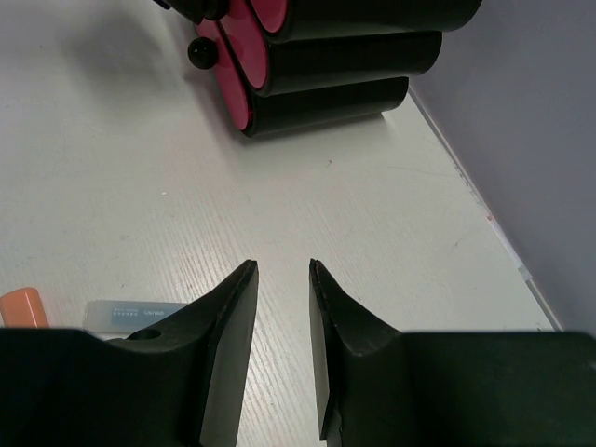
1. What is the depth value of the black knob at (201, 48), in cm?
36.0cm
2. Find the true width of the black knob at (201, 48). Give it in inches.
1.2in
